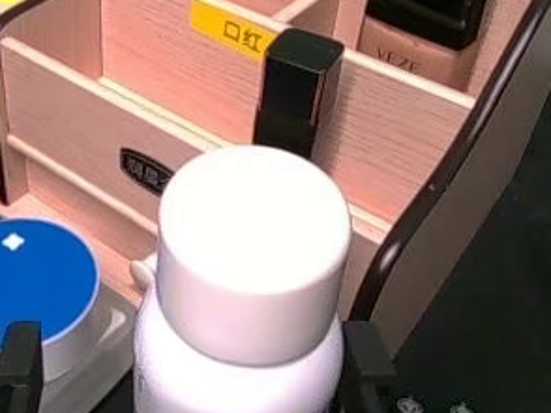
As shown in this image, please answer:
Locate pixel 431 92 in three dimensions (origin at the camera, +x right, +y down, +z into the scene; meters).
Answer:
(0.049, -0.036, 0.241)

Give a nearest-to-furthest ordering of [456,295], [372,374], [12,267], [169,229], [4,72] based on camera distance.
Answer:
[169,229] → [372,374] → [12,267] → [4,72] → [456,295]

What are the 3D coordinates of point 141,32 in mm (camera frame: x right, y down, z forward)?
(-55, -72, 297)

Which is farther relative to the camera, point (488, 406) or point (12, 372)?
point (488, 406)

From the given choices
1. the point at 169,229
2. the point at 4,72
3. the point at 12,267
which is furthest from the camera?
the point at 4,72

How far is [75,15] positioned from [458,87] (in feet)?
0.497

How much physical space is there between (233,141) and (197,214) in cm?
16.6

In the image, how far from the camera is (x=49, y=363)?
8.57 inches

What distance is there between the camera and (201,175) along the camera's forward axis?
154 mm

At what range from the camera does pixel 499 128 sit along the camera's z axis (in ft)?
0.840

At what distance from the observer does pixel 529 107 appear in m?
0.306

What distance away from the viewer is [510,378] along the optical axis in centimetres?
29.4

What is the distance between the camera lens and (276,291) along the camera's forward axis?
0.129m

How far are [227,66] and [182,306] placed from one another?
0.530 feet

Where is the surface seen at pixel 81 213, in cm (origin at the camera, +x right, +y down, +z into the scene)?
(-8.0, 0.3, 29.9)

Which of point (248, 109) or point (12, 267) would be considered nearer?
point (12, 267)

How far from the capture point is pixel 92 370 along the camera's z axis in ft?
0.783

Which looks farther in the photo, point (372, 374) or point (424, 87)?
point (424, 87)

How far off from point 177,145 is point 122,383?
0.092 m

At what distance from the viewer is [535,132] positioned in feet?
1.342

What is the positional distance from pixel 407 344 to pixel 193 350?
0.170 meters

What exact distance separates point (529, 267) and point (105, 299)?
0.184 meters

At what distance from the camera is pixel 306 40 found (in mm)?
222
